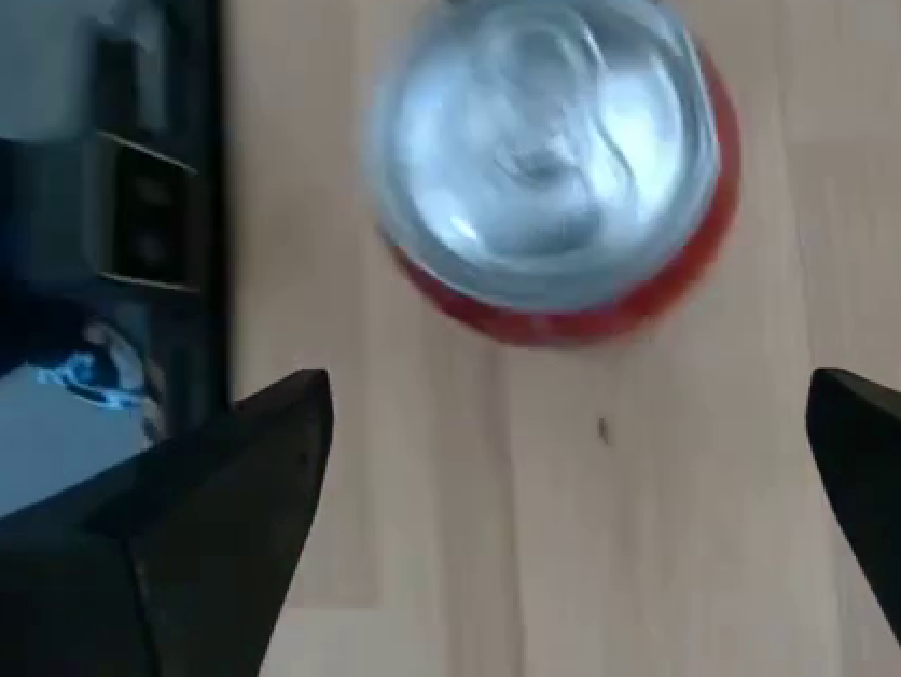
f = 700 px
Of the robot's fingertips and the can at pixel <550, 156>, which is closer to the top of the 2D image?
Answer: The can at pixel <550, 156> is closer to the top edge than the robot's fingertips.
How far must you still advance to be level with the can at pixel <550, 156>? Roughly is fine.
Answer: For the fingertips to be even with the can at pixel <550, 156>, the arm must advance 10 mm.
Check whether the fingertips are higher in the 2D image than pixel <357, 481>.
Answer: Yes.
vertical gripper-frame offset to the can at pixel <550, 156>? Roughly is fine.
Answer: The gripper's vertical error to the can at pixel <550, 156>, expressed in its own frame, is 37 mm up.
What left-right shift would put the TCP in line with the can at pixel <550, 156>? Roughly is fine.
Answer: Compared with the fingertips, the can at pixel <550, 156> sits off to the side by 5 mm to the left.
